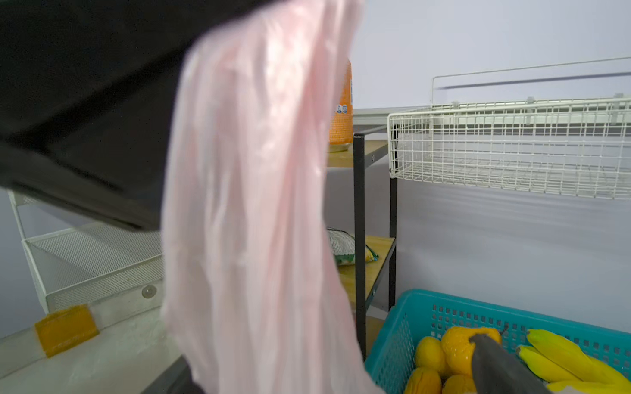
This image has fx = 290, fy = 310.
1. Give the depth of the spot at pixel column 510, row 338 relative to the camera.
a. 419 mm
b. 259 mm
a
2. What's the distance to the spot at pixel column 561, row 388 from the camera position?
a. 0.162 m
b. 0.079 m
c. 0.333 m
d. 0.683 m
c
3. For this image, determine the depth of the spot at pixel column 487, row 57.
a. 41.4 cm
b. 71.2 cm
a
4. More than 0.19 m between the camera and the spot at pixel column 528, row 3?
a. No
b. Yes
b
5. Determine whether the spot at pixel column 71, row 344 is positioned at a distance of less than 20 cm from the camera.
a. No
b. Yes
a
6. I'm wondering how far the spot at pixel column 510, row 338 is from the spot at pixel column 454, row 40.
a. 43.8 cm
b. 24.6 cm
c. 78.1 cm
a
